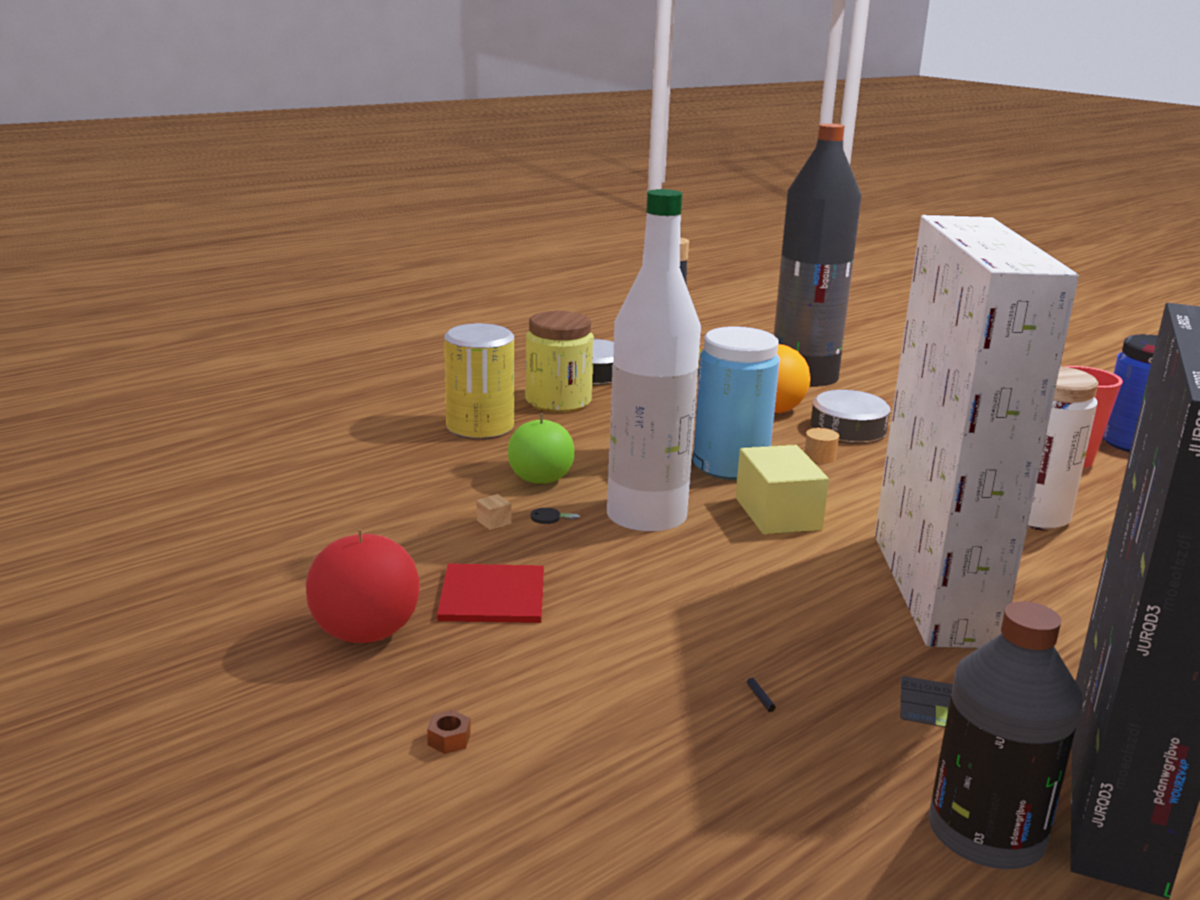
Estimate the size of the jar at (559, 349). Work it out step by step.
Real size: about 11.5 cm
Endpoints: (559, 311), (559, 412)
Size in the image = 412 - 311 = 101 px
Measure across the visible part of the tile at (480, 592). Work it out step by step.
Real size: about 8.1 cm
Endpoints: (442, 592), (542, 594)
Size in the image = sqrt((542 - 442)^2 + (594 - 592)^2) = 100 px
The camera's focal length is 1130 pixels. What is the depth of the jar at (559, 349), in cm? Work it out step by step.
Depth = focal length * real size / size in the image = 1130 * 11.5 / 101 = 128.7 cm
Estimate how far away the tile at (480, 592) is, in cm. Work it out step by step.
Depth = focal length * real size / size in the image = 1130 * 8.1 / 100 = 91.5 cm
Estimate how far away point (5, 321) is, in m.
1.545
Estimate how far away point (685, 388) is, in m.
0.993
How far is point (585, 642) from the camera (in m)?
0.864
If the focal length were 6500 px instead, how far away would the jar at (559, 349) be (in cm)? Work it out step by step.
Depth = focal length * real size / size in the image = 6500 * 11.5 / 101 = 740.1 cm
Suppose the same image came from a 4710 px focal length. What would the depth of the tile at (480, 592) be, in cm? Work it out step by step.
Depth = focal length * real size / size in the image = 4710 * 8.1 / 100 = 381.5 cm
